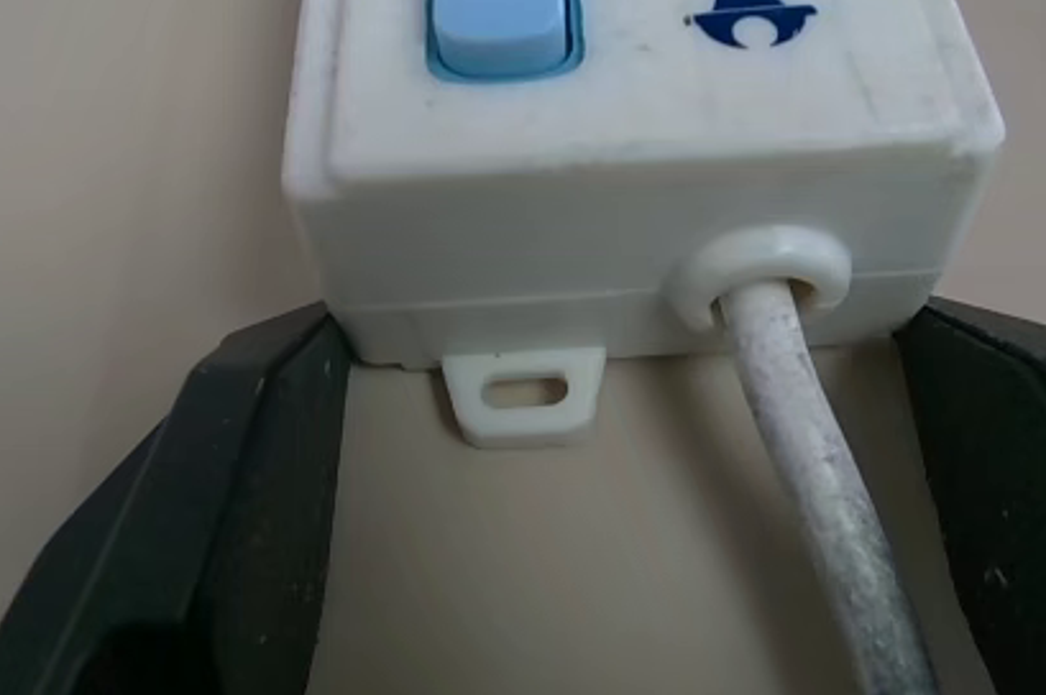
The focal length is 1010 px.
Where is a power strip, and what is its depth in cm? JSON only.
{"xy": [635, 52], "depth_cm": 8.5}
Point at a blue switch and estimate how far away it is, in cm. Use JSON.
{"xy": [505, 6], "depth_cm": 8.4}
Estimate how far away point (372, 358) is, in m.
0.10
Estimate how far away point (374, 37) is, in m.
0.09
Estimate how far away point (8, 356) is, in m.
0.11
